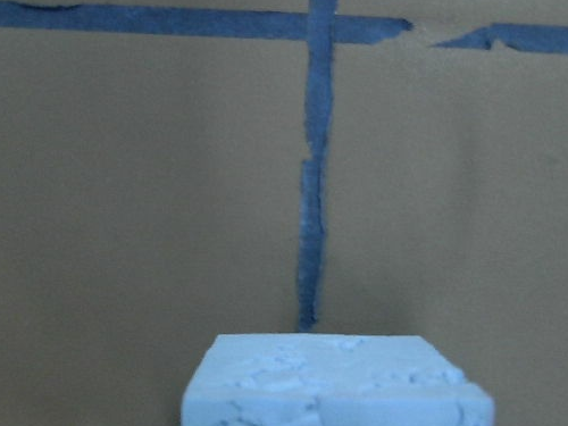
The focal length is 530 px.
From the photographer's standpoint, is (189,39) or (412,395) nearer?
(412,395)

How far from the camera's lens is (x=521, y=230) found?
0.178 metres

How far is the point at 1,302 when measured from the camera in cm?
17.9

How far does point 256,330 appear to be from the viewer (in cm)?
17.7

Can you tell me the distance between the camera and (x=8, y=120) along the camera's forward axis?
0.607 ft

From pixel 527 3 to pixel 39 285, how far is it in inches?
7.67

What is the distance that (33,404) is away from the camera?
17.5cm

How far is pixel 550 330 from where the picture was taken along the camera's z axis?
175 mm

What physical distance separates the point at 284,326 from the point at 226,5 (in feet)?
0.374

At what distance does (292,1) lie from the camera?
0.188 meters

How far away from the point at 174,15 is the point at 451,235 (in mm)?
123

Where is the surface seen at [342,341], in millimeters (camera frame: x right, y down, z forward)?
(16, 35, 144)

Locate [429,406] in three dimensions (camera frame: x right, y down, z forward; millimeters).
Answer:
(29, 39, 105)

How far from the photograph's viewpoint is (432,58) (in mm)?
185

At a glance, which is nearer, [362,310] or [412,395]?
[412,395]

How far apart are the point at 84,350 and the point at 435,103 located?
0.479 feet

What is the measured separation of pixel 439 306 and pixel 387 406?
0.078m

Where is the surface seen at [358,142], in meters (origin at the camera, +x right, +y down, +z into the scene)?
(0.026, -0.024, 0.182)

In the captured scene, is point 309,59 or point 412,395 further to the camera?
point 309,59

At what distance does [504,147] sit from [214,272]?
0.354ft

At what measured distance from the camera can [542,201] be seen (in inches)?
7.06
